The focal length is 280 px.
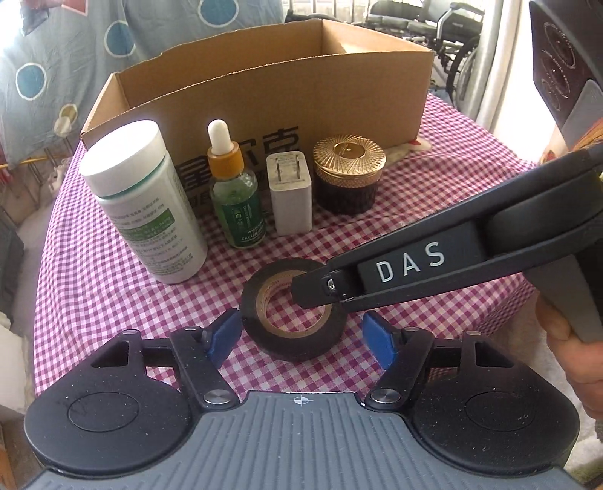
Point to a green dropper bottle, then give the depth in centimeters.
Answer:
(236, 196), 16.0 centimeters

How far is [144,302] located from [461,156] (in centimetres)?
31.9

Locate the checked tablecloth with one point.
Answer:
(433, 196)

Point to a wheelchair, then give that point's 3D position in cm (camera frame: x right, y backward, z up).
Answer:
(433, 26), at (55.5, -82.5, 94.1)

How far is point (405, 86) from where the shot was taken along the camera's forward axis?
21.3 centimetres

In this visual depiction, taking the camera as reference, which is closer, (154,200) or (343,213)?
(154,200)

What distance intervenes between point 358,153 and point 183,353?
0.568 feet

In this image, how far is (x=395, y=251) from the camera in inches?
2.95

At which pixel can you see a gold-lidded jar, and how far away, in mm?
[348, 173], 183 mm

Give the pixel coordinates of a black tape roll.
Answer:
(294,322)

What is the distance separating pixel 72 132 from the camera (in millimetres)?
1023

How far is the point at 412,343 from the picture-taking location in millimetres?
87

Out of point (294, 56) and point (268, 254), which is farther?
point (294, 56)

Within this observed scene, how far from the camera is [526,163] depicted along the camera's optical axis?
25.8 centimetres

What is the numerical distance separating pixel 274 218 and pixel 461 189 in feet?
0.570

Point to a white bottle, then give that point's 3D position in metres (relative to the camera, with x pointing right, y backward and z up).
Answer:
(139,199), at (-0.082, -0.124, 0.025)

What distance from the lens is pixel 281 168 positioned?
0.182 metres

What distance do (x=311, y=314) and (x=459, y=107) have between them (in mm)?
1346

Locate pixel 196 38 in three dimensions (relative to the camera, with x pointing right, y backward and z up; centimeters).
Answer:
(-52.5, -104.2, 104.1)

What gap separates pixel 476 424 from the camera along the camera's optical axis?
1.75 inches

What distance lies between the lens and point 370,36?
250mm

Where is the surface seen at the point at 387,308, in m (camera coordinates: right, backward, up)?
(0.053, -0.167, -0.037)

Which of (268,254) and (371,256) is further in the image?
(268,254)
